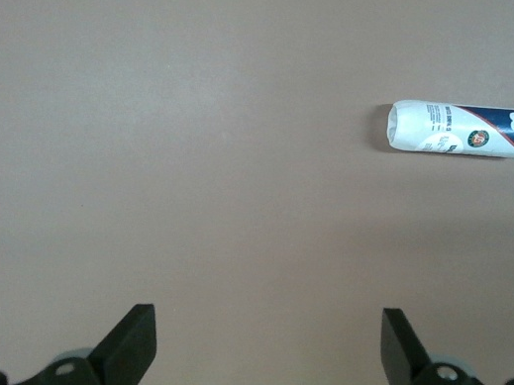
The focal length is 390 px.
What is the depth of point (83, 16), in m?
0.592
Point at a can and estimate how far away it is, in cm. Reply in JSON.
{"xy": [421, 126], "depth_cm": 54.5}
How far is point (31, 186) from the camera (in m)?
0.630
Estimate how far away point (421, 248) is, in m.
0.647
